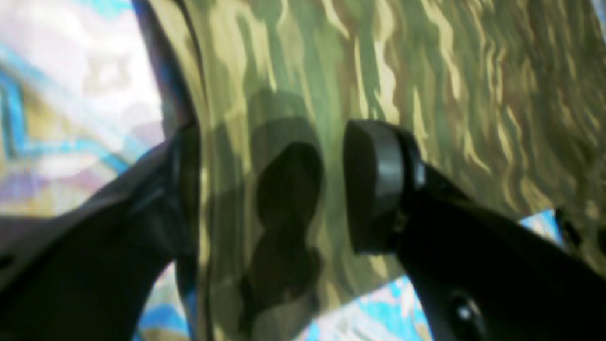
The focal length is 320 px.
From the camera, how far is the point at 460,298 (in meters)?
0.071

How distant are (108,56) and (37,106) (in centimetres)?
2.6

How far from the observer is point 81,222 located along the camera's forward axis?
63 millimetres

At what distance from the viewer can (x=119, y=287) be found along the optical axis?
0.073 metres

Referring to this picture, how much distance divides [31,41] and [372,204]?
10.8 centimetres

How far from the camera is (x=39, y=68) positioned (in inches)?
3.51

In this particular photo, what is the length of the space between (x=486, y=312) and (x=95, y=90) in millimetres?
120

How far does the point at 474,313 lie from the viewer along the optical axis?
6.7cm

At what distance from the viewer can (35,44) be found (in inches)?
3.48

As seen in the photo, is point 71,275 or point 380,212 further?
point 380,212

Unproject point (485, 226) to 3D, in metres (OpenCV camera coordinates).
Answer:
(0.036, 0.011, 0.064)

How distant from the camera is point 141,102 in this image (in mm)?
99

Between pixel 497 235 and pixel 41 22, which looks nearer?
pixel 497 235

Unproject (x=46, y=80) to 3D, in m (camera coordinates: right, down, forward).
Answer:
(-0.077, -0.027, 0.090)

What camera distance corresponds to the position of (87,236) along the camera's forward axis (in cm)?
6.3
